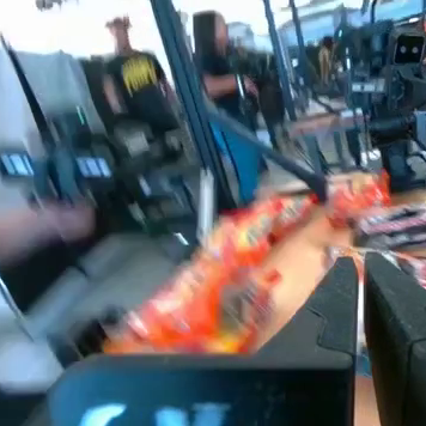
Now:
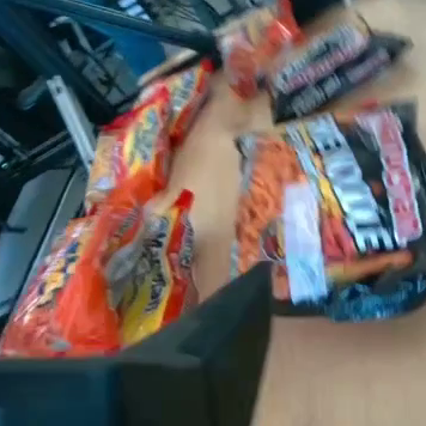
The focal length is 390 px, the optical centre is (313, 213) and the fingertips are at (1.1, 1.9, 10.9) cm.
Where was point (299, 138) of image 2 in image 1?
[368, 258]
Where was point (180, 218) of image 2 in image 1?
[267, 288]
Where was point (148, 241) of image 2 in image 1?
[244, 294]
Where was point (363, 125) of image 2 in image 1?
[411, 262]
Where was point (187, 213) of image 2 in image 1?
[273, 287]
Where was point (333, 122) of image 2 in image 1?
[393, 257]
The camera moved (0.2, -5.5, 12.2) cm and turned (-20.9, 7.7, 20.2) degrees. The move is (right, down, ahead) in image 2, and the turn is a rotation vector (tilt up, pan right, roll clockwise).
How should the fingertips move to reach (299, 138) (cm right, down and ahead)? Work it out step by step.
In image 1: (368, 258)
Lens distortion: small
Corrected for the turn = (368, 258) rotated by (20.9, -7.7, -20.2) degrees = (303, 103)
Shift in y = 103 − 138 = -35 px
Pixels from centre = 103 − 213 = -110 px
Depth = (focal length × move down − pixels from centre × move ahead) ÷ shift = (390 × (-5.5) − (-110) × 12.2) ÷ (-35) = (-2145 − (-1342)) ÷ (-35) = -803 ÷ (-35) = 22.9 cm
Right of the camera = (x − centre x) × depth ÷ focal length = (299 − 313) × 22.9 ÷ 390 = -0.8 cm
Down from the camera = (y − centre y) × depth ÷ focal length = (138 − 213) × 22.9 ÷ 390 = -4.4 cm
From the fingertips = (right, down, depth) − fingertips = (-0.8, -4.4, 22.9) − (1.1, 1.9, 10.9) = (-1.9, -6.3, 12.0) cm
Is that point where the fingertips would close? no
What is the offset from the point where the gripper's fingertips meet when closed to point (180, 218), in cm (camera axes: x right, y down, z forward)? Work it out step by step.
In image 1: (267, 288)
Lens distortion: small
Corrected for the turn = (267, 288) rotated by (20.9, -7.7, -20.2) degrees = (218, 168)
Shift in y = 168 − 218 = -50 px
Pixels from centre = 168 − 213 = -45 px
Depth = (focal length × move down − pixels from centre × move ahead) ÷ shift = (390 × (-5.5) − (-45) × 12.2) ÷ (-50) = (-2145 − (-549)) ÷ (-50) = -1596 ÷ (-50) = 31.9 cm
Right of the camera = (x − centre x) × depth ÷ focal length = (180 − 313) × 31.9 ÷ 390 = -10.9 cm
Down from the camera = (y − centre y) × depth ÷ focal length = (218 − 213) × 31.9 ÷ 390 = 0.4 cm
From the fingertips = (right, down, depth) − fingertips = (-10.9, 0.4, 31.9) − (1.1, 1.9, 10.9) = (-12.0, -1.5, 21.0) cm
Is that point where the fingertips would close? no
